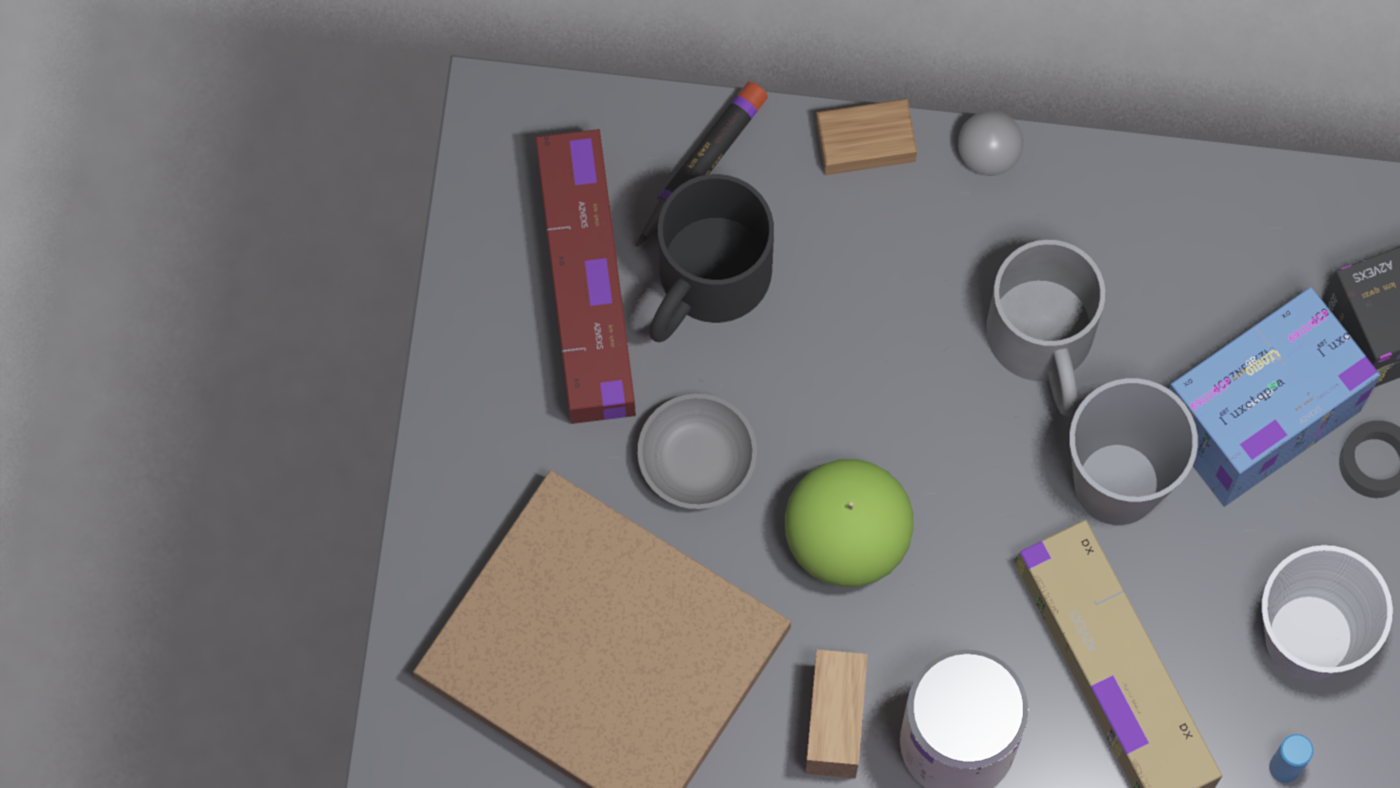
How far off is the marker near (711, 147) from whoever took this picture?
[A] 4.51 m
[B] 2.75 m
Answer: [B]
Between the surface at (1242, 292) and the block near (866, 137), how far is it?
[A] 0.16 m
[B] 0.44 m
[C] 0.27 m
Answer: [C]
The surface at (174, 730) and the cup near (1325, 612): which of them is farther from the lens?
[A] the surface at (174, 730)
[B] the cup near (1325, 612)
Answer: [A]
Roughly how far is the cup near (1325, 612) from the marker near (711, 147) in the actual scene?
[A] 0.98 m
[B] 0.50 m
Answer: [B]
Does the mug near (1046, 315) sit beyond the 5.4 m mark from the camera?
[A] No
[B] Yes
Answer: [A]
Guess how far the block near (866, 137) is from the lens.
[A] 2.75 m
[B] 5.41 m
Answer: [A]
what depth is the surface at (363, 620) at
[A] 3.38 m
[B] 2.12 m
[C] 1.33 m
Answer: [A]
